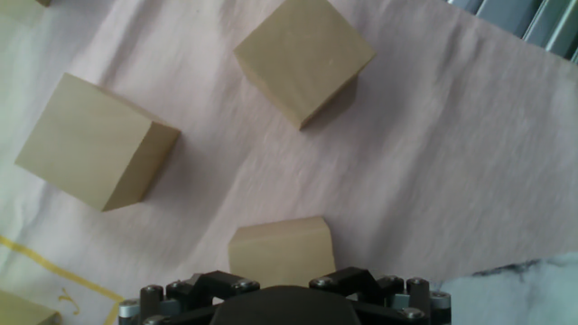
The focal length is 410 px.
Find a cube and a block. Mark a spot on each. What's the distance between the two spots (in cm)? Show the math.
Cube: at (280, 251), depth ≈ 23.4 cm
Block: at (99, 143), depth ≈ 23.1 cm
Offset across the image ≈ 11.9 cm
Depth offset = 23.4 - 23.1 = 0.3 cm
Total distance = sqrt(offset across the image^2 + depth offset^2) = sqrt(11.9^2 + 0.3^2) = 11.9 cm
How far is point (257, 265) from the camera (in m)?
0.23
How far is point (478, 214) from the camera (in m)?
0.29
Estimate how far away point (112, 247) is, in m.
0.29
